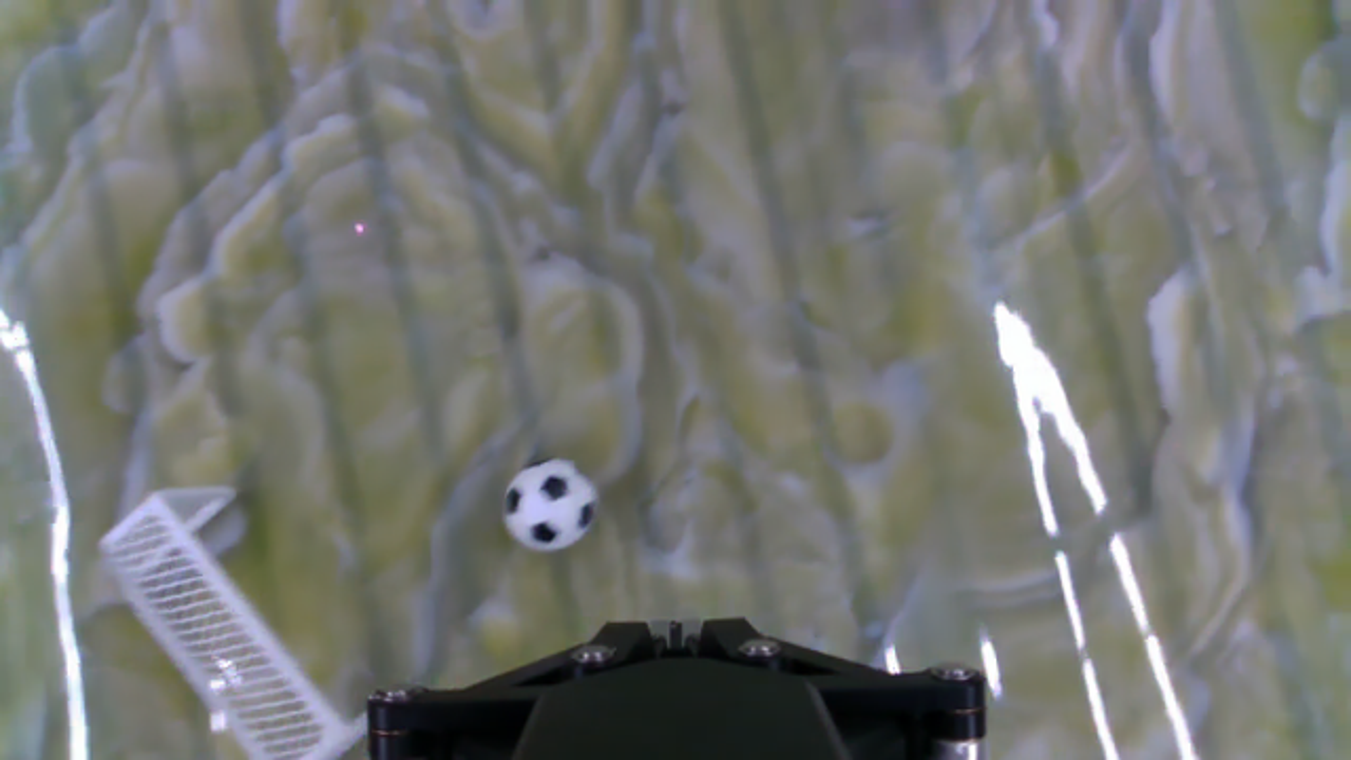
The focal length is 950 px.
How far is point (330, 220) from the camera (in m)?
0.41
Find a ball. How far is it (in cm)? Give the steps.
Location: (552, 492)
Endpoints: (505, 505), (596, 505)
Span in the image = 596 - 505 = 91 px
Actual span: about 3.5 cm
Depth = focal length * actual span / span in the image = 950 * 3.5 / 91 = 36.5 cm
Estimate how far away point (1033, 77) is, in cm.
39.8
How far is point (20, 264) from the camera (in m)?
0.41
